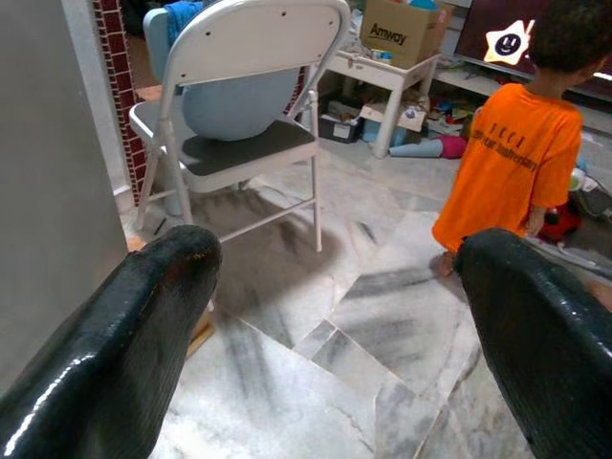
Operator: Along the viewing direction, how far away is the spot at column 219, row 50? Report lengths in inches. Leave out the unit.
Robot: 27.3
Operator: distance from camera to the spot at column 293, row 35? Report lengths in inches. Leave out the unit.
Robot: 30.5
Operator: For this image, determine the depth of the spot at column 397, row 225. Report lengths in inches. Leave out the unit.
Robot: 55.9
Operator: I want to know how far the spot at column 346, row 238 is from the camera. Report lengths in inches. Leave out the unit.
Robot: 52.2
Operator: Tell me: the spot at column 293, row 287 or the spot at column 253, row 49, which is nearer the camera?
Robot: spot at column 253, row 49
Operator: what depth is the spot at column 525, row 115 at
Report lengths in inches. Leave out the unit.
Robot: 35.0
